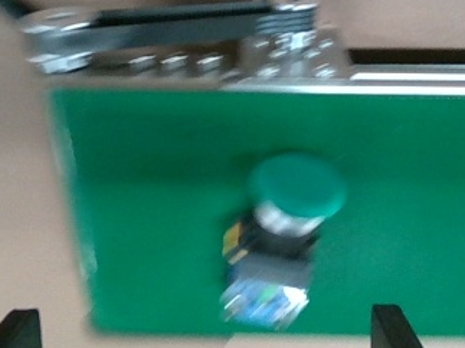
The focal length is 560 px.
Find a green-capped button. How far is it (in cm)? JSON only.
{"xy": [303, 184], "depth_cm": 25.4}
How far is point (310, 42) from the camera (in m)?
0.265
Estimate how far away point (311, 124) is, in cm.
24.2
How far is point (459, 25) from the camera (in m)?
0.291
